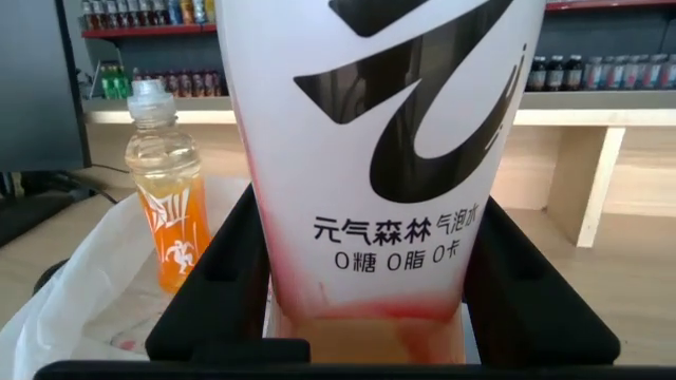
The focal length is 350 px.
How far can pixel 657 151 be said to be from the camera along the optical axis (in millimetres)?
464

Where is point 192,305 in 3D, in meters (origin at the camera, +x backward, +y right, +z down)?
(-0.072, -0.029, 0.024)

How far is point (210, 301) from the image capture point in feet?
0.241

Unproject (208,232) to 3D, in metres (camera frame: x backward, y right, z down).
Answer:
(-0.381, -0.137, 0.047)

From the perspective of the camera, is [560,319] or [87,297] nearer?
[560,319]

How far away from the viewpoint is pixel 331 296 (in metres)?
0.079

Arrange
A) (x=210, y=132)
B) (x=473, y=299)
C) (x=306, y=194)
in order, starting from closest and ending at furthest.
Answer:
(x=306, y=194)
(x=473, y=299)
(x=210, y=132)

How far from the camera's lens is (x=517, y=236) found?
89mm

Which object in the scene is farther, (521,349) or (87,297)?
(87,297)

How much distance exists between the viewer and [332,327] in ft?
0.279

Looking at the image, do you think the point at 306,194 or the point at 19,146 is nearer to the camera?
the point at 306,194

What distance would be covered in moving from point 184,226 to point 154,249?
0.100 m

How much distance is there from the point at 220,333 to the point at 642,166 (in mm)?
609

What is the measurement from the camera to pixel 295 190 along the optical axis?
0.067 metres

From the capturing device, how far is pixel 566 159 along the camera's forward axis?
18.94 inches

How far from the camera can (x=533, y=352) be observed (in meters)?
0.064

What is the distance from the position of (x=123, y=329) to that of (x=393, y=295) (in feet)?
1.223

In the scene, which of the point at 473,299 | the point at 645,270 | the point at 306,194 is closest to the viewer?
the point at 306,194

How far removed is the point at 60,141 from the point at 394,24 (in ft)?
2.069

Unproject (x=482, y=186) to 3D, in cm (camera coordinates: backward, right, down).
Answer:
(-7.1, 3.0, -0.1)

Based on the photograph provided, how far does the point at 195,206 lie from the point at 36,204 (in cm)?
51.6

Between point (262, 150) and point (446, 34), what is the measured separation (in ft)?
0.120

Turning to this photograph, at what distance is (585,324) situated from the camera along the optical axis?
2.65 inches
